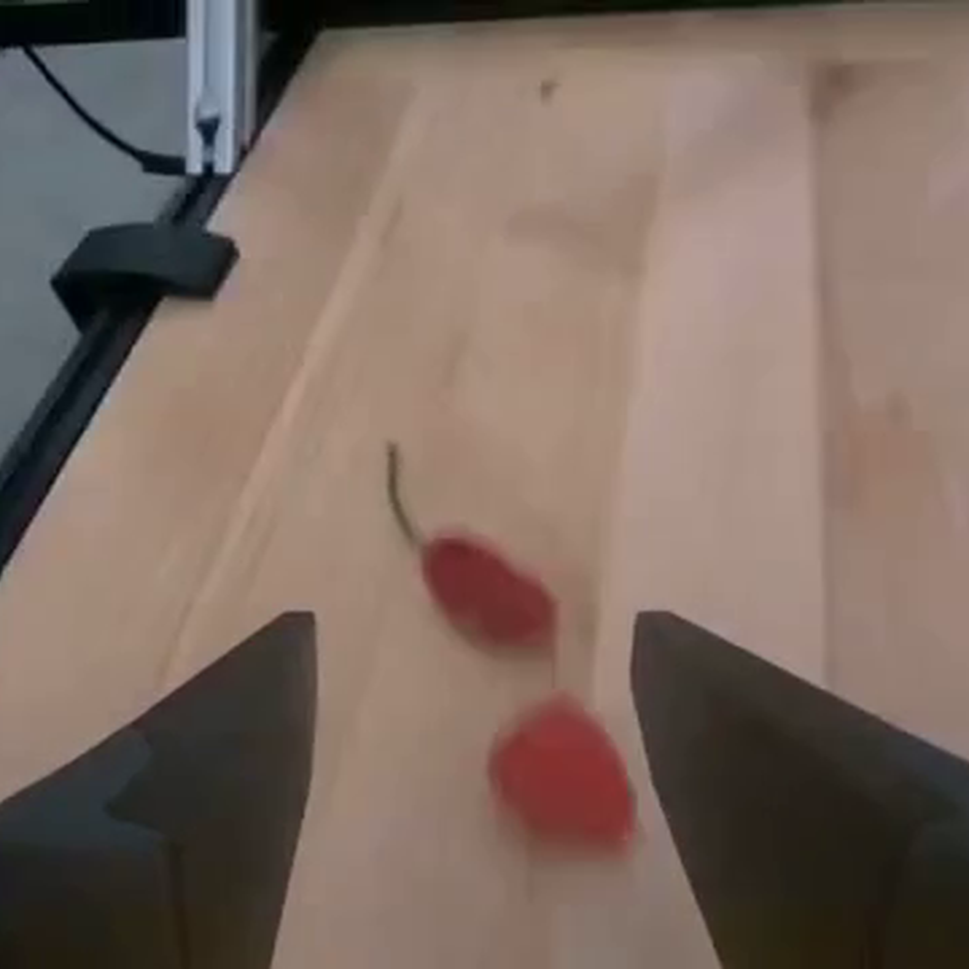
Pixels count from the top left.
Determine the physical width of the red berry at (561, 771).
A. 2.9 centimeters B. 1.4 centimeters C. 0.7 centimeters D. 0.3 centimeters
A
How far is the thin stem at (394, 491) from where the picture was taken?
A. 46.9 centimeters B. 21.9 centimeters C. 10.2 centimeters
B
